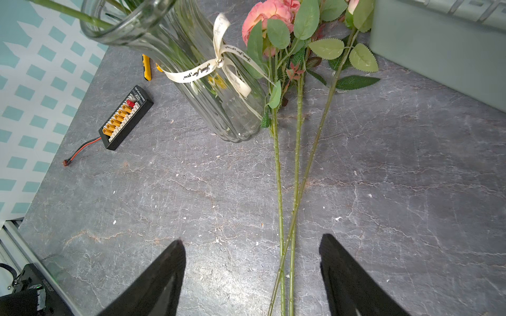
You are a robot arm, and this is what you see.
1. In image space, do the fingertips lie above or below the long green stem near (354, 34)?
The fingertips appear below the long green stem near (354, 34) in the image.
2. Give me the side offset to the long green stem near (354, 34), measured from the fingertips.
It's 6 inches right.
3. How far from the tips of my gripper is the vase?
Approximately 6 inches.
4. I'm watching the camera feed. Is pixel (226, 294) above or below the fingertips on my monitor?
Pixel (226, 294) appears below the fingertips in the image.
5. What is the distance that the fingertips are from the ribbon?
About 6 inches from the ribbon.
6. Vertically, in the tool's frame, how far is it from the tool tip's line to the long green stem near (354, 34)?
Shift 5 inches up to line up.
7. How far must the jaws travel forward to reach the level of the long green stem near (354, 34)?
10 inches forward.
